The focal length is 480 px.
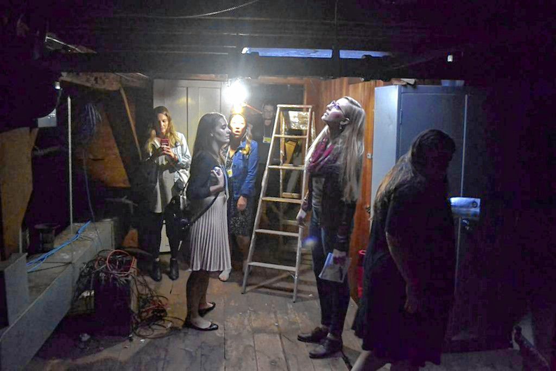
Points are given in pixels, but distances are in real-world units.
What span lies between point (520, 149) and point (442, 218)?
133 centimetres

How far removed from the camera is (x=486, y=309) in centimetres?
345

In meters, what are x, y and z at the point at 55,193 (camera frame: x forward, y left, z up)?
(4.47, 2.06, -0.07)

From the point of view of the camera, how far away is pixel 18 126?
2809mm

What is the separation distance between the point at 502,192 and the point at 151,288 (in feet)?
10.4

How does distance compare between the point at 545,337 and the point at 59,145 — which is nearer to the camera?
the point at 545,337

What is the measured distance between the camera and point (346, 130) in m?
3.36

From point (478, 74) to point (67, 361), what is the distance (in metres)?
3.32

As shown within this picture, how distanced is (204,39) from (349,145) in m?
1.25

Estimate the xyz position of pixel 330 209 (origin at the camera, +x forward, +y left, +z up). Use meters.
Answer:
(3.34, -0.36, -0.17)

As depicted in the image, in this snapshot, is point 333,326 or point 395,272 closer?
point 395,272

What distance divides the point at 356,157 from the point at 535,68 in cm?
132

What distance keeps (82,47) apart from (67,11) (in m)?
0.79

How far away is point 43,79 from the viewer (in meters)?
2.60

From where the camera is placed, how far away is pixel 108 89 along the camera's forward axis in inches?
173

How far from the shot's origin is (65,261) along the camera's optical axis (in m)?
3.71

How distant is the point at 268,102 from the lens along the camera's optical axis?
19.6ft

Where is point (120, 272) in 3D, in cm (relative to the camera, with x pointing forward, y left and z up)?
(373, 121, -67)

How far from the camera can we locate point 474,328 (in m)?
3.46

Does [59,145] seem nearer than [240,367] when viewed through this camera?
No

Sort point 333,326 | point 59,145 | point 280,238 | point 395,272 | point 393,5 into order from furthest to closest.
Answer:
1. point 280,238
2. point 59,145
3. point 333,326
4. point 393,5
5. point 395,272

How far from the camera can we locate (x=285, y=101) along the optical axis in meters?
6.19

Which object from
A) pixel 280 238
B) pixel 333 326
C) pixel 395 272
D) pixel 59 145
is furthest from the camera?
pixel 280 238
